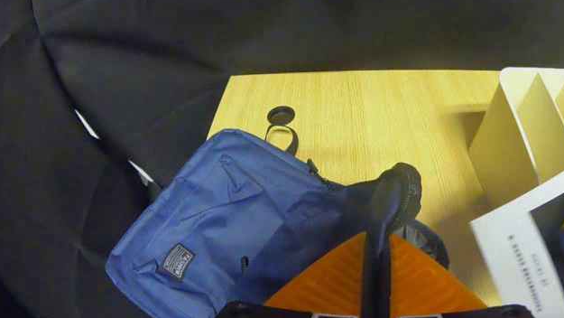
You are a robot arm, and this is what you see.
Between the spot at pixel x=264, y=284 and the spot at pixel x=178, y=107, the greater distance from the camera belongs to the spot at pixel x=178, y=107.
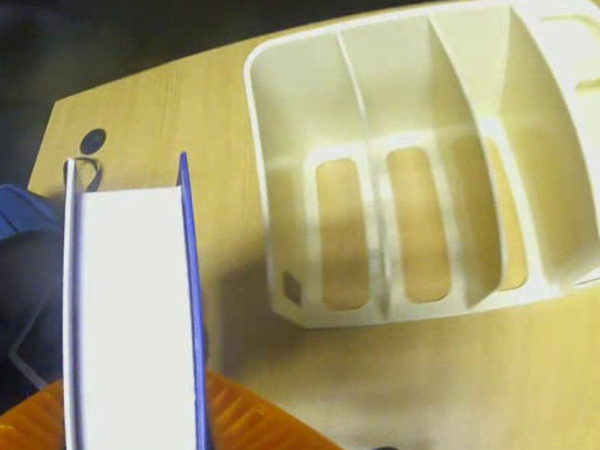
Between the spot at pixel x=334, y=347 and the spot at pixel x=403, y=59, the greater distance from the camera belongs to the spot at pixel x=334, y=347.
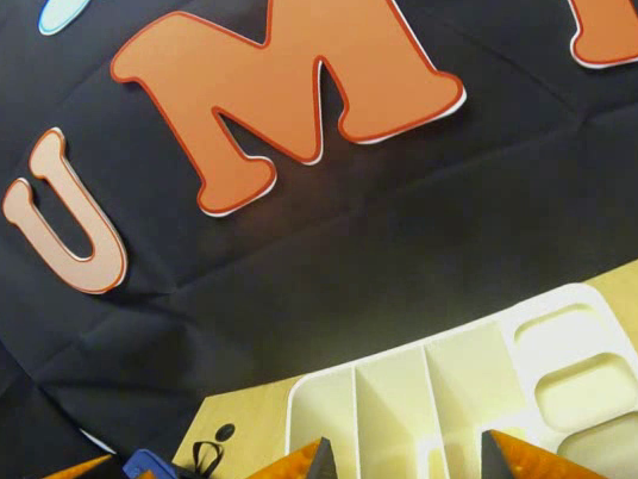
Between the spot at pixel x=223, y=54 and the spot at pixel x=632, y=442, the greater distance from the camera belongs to the spot at pixel x=223, y=54.
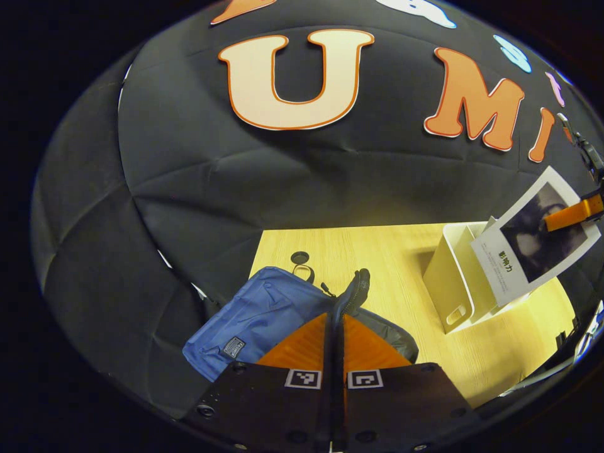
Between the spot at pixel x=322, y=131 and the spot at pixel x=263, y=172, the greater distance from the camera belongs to the spot at pixel x=263, y=172.
